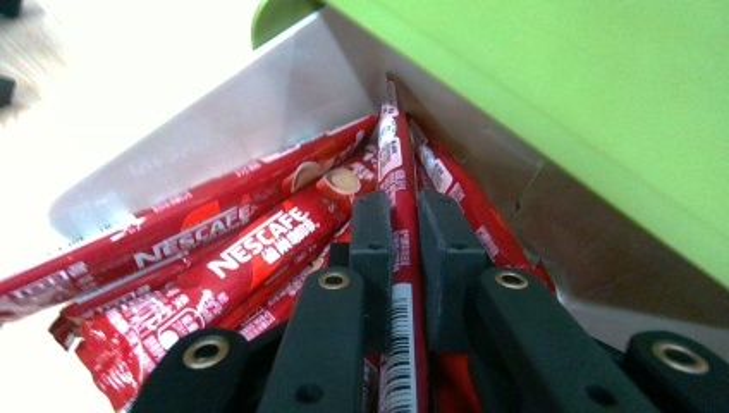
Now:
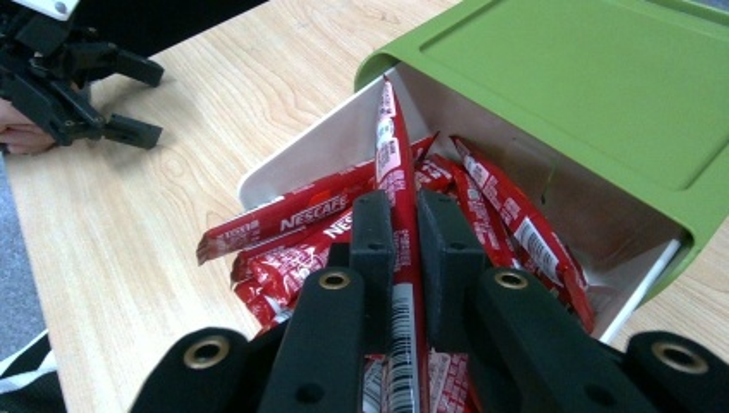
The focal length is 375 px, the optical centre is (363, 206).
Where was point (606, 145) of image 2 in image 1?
[638, 163]
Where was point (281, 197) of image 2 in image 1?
[133, 217]
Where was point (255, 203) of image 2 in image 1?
[86, 230]
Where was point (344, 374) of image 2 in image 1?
on the gripper
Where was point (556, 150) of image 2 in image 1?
[568, 172]
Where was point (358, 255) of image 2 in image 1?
on the gripper
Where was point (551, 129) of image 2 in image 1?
[560, 135]
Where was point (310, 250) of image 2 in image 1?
[181, 297]
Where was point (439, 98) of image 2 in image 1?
[386, 63]
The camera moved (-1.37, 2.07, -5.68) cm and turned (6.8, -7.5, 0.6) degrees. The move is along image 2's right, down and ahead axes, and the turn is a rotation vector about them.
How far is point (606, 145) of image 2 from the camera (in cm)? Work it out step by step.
Match in image 1: (638, 163)
Lens distortion: small
With the camera's turn undone = (638, 163) rotated by (-6.8, 7.5, -0.6) degrees = (719, 202)
Disparity in x = 719 - 606 = 113 px
Pixels from centre = 719 - 363 = 356 px
Depth = (focal length * move right - pixels from centre * move ahead) / disparity = (375 * (-1.37) - 356 * (-5.68)) / 113 = (-513.75 - (-2022.08)) / 113 = 1508.33 / 113 = 13.3 cm
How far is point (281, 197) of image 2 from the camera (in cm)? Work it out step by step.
Match in image 1: (133, 217)
Lens distortion: small
With the camera's turn undone = (133, 217) rotated by (-6.8, 7.5, -0.6) degrees = (194, 262)
Disparity in x = 194 - 281 = -87 px
Pixels from centre = 194 - 363 = -169 px
Depth = (focal length * move right - pixels from centre * move ahead) / disparity = (375 * (-1.37) - (-169) * (-5.68)) / (-87) = (-513.75 - 959.92) / (-87) = -1473.67 / (-87) = 16.9 cm
